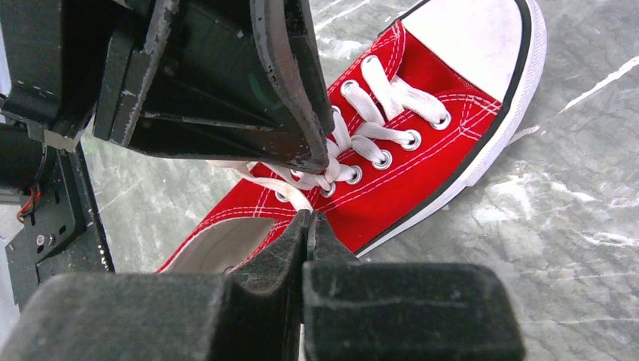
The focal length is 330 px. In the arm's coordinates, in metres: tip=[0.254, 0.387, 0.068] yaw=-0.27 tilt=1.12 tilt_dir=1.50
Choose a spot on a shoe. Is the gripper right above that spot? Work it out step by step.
Shoe: pixel (431, 95)
Where the gripper would land: (352, 227)
Error right in the image ≈ 0.054 m
Error up in the image ≈ 0.055 m
Image right, in the arm's axes = (cos(yaw), sin(yaw)) = (cos(-0.27), sin(-0.27)) = (0.964, -0.267)
Image up, in the arm's axes = (-sin(yaw), cos(yaw)) = (0.267, 0.964)
Move = error right × image right + error up × image up = 0.054 × (0.964, -0.267) + 0.055 × (0.267, 0.964) = (0.067, 0.039) m
New position = tip + move = (0.254, 0.387) + (0.067, 0.039) = (0.321, 0.426) m
Distance to move = √(0.067² + 0.039²) = 0.078 m
Lined up (within 0.02 m)? 0.078 ≥ 0.02, so no
